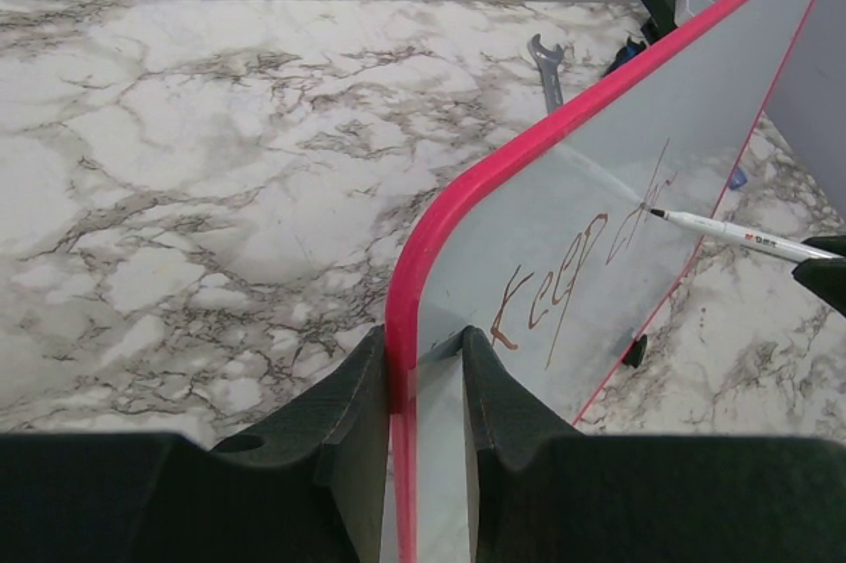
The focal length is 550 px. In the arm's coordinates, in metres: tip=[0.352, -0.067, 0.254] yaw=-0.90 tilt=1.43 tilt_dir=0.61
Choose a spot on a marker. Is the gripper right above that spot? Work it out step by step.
Marker: at (794, 251)
Spot straight below the gripper: (428, 340)
Gap right in the picture ≈ 0.191 m
Gap up in the picture ≈ 0.083 m
Picture right, in the arm's axes = (cos(yaw), sin(yaw)) = (cos(-0.90), sin(-0.90)) = (0.622, -0.783)
Picture up, in the arm's axes = (-sin(yaw), cos(yaw)) = (0.783, 0.622)
Move = gap right × picture right + gap up × picture up = 0.191 × (0.622, -0.783) + 0.083 × (0.783, 0.622) = (0.184, -0.098) m
Target = tip + move = (0.352, -0.067) + (0.184, -0.098) = (0.536, -0.165) m
Length of the move = √(0.184² + (-0.098)²) = 0.208 m
Lined up (within 0.02 m)? 0.208 ≥ 0.02, so no
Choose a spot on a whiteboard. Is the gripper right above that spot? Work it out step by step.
Whiteboard: at (539, 249)
Spot straight below the gripper: (428, 340)
Gap right in the picture ≈ 0.031 m
Gap up in the picture ≈ 0.031 m
Picture right, in the arm's axes = (cos(yaw), sin(yaw)) = (cos(-0.90), sin(-0.90)) = (0.622, -0.783)
Picture up, in the arm's axes = (-sin(yaw), cos(yaw)) = (0.783, 0.622)
Move = gap right × picture right + gap up × picture up = 0.031 × (0.622, -0.783) + 0.031 × (0.783, 0.622) = (0.044, -0.005) m
Target = tip + move = (0.352, -0.067) + (0.044, -0.005) = (0.396, -0.072) m
Length of the move = √(0.044² + (-0.005)²) = 0.044 m
Lined up (within 0.02 m)? 0.044 ≥ 0.02, so no
